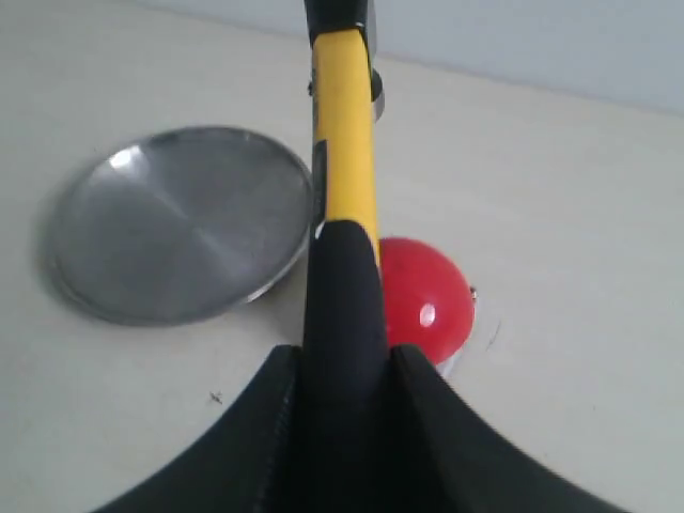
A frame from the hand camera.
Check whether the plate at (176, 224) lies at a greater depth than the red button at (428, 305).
yes
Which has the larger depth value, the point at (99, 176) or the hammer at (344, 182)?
point at (99, 176)
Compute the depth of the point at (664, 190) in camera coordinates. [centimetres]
43
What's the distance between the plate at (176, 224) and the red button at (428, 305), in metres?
0.24
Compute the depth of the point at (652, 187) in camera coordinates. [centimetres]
43
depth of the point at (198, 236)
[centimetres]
43
